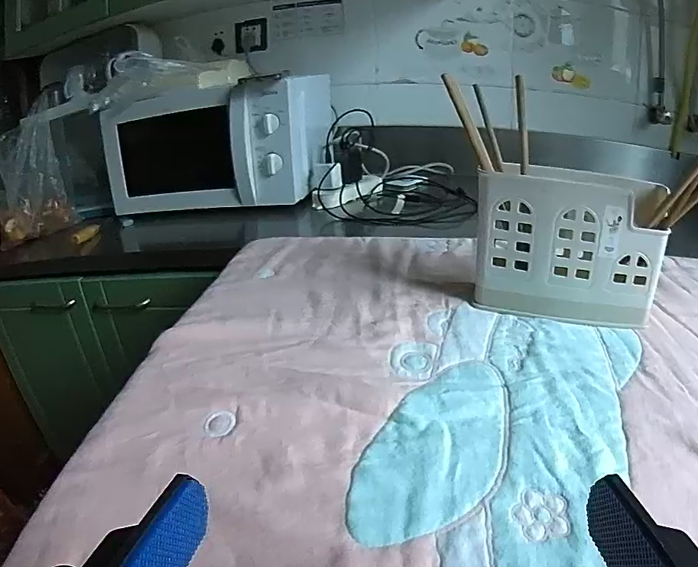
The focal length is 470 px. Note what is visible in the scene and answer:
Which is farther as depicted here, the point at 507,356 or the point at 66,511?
the point at 507,356

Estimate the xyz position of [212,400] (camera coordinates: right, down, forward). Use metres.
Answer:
(-0.111, 0.091, 0.360)

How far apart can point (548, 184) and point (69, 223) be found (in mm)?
1023

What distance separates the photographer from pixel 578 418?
0.31 meters

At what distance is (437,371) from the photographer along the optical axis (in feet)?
1.24

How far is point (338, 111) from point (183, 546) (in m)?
1.16

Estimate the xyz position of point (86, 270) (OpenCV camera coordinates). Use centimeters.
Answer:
(-50.7, -3.9, 81.0)

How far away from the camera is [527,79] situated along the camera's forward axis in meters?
1.02

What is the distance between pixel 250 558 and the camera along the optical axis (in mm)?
229

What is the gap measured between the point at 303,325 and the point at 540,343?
0.23 meters

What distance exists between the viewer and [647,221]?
0.39 metres

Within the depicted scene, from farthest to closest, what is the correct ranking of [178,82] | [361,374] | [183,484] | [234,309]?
[178,82], [234,309], [361,374], [183,484]

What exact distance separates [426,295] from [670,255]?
18.06 inches

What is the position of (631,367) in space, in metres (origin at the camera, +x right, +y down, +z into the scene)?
(0.250, 0.069, 0.360)

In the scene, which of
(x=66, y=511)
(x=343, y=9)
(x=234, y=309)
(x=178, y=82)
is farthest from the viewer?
(x=343, y=9)

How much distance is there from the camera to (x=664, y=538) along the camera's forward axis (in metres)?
0.06

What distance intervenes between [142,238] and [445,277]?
59.6 centimetres

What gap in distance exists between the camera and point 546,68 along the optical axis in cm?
99.9

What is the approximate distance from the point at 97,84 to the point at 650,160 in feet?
4.65

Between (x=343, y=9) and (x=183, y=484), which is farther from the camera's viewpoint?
(x=343, y=9)

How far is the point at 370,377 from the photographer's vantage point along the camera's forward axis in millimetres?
378

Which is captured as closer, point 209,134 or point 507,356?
point 507,356

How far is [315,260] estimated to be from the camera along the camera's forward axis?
0.61 meters
